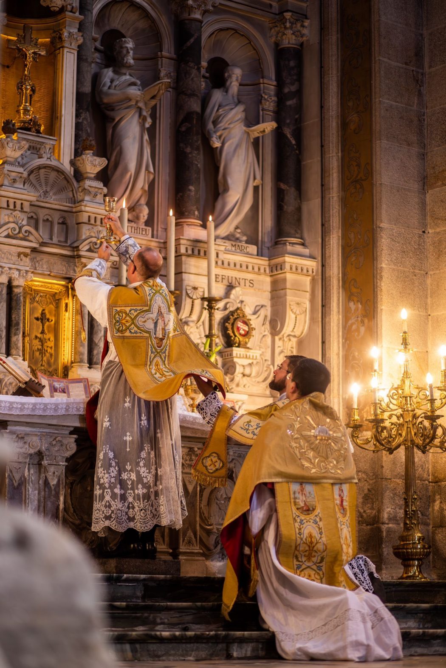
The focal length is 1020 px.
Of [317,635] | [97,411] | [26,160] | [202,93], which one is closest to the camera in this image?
[317,635]

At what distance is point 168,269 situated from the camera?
7.50m

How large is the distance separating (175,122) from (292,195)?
4.46 ft

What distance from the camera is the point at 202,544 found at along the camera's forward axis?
6.48 m

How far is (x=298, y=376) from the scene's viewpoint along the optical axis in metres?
5.21

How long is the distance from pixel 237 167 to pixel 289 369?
4.90 metres

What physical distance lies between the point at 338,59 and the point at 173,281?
3.77 metres

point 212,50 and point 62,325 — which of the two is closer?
point 62,325

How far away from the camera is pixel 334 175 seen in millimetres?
10008

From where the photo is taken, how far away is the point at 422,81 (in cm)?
996

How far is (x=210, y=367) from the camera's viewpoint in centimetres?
567

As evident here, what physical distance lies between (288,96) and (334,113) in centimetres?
52

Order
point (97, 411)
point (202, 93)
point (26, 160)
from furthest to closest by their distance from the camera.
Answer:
1. point (202, 93)
2. point (26, 160)
3. point (97, 411)

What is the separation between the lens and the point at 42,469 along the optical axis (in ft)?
18.8

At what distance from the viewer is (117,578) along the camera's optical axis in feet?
17.0

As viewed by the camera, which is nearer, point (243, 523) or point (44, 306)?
point (243, 523)

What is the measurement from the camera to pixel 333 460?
5145 millimetres

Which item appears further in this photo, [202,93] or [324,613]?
[202,93]

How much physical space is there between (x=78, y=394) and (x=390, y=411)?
331 centimetres

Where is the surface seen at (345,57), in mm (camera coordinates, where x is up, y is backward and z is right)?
(2732, -10102, 1216)

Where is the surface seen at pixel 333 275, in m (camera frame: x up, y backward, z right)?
(0.56, -9.87, 1.06)

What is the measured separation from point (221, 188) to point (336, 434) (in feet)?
16.6

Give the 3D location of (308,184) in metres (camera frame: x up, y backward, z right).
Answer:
(1.50, -10.22, 0.86)
